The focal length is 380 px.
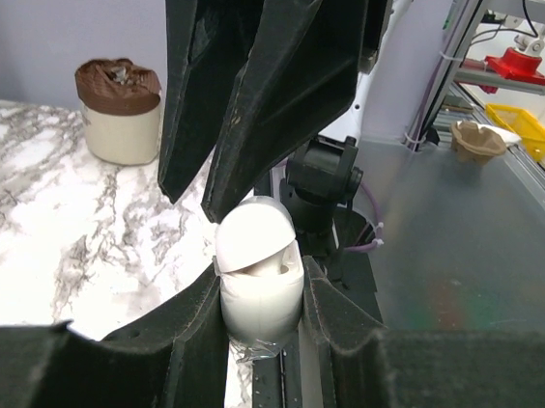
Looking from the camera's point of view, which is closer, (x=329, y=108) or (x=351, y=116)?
(x=329, y=108)

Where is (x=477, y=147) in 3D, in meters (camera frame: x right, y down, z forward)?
(0.406, -0.113, 0.737)

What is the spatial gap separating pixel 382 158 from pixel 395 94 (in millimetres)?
130

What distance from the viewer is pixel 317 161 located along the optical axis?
433 mm

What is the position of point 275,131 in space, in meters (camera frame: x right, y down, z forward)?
(0.001, -0.027, 0.143)

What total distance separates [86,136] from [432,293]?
1.766ft

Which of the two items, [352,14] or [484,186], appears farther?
[484,186]

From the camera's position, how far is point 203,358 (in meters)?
0.080

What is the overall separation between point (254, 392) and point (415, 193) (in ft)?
1.460

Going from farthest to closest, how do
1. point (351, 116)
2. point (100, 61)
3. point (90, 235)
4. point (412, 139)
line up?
1. point (412, 139)
2. point (100, 61)
3. point (90, 235)
4. point (351, 116)

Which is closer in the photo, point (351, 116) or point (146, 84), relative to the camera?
point (351, 116)

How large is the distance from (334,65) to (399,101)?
657mm

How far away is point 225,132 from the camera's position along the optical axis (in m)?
0.127

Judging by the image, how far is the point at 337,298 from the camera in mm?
97

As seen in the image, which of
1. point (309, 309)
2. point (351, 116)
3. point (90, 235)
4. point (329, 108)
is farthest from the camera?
point (90, 235)

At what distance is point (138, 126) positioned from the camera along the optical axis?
539 millimetres

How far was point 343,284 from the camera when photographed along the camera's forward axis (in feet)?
1.544

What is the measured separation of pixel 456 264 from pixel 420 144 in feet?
1.045

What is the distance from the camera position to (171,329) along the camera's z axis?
0.256 ft

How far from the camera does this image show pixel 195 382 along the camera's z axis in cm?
7.3

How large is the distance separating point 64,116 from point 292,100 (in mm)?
644

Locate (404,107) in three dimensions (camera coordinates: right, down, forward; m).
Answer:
(0.262, -0.191, 0.748)

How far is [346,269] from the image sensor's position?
491mm
